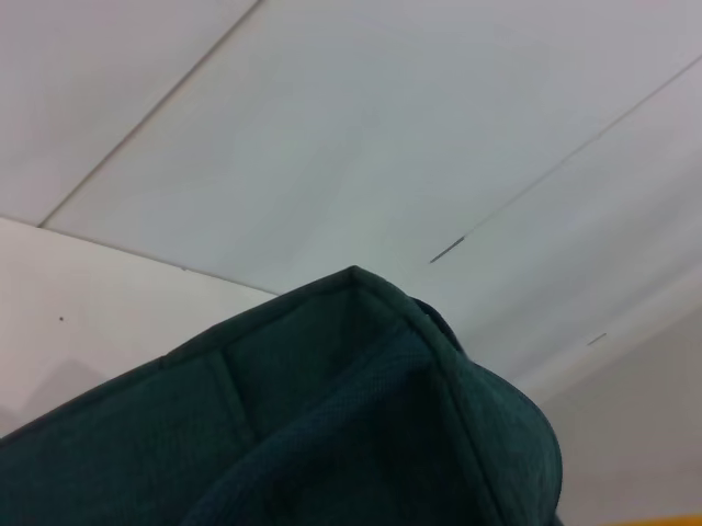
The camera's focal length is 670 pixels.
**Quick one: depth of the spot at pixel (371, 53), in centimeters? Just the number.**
40.6

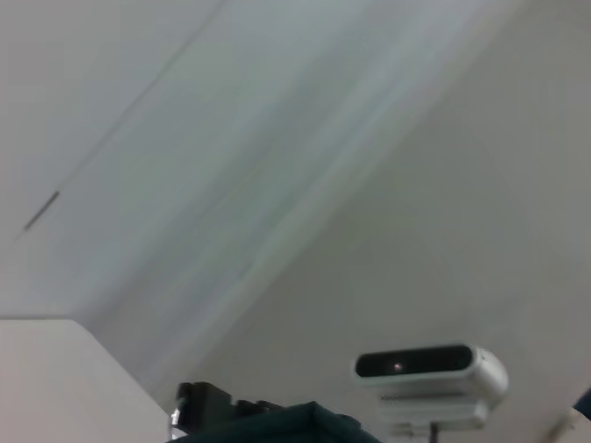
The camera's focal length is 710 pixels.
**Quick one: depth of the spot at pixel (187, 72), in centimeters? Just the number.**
61.0

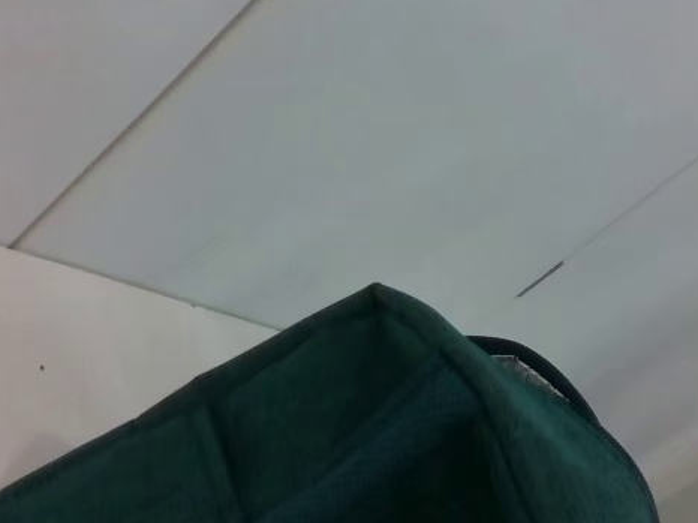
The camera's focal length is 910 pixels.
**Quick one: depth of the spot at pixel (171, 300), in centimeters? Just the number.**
50.8

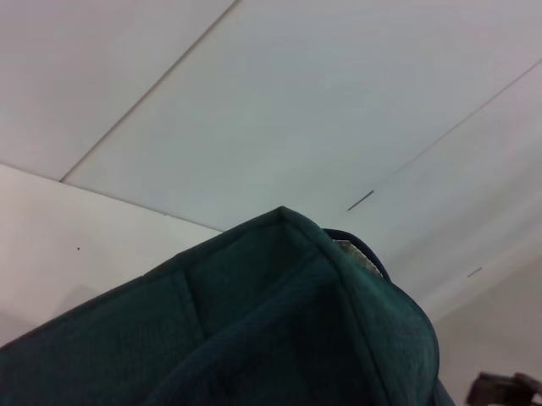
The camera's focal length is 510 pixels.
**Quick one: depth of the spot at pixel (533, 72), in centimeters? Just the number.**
60.4

